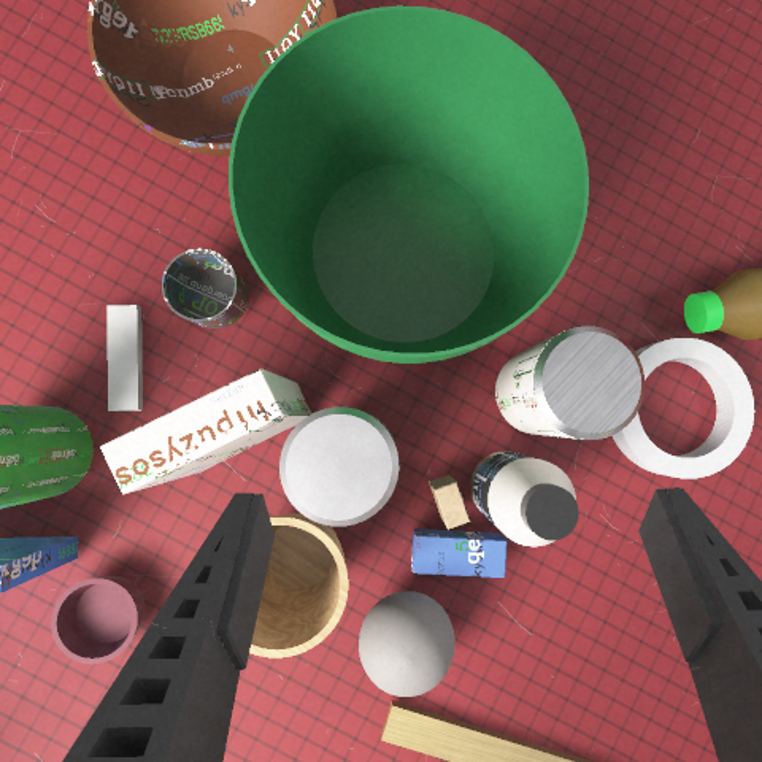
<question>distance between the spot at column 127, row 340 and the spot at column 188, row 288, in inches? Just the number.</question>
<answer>2.3</answer>
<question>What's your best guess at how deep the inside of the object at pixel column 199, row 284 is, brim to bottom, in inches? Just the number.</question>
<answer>1.4</answer>
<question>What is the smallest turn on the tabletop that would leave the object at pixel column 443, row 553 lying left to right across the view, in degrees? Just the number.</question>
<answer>4</answer>
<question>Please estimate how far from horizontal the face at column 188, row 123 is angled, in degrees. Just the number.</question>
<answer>40</answer>
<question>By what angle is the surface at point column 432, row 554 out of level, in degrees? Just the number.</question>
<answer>0</answer>
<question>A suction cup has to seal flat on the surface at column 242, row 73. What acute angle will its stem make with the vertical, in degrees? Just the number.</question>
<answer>0</answer>
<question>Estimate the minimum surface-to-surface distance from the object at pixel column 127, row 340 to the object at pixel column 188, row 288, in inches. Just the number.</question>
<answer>1.2</answer>
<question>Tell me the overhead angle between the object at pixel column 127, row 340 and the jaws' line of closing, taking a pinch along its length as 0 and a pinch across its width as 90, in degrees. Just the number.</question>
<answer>88</answer>
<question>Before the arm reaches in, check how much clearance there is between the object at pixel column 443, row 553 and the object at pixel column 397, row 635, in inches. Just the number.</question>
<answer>0.5</answer>
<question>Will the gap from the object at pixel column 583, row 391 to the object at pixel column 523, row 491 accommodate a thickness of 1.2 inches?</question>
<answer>no</answer>
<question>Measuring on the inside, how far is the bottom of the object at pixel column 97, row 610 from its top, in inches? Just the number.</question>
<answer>0.7</answer>
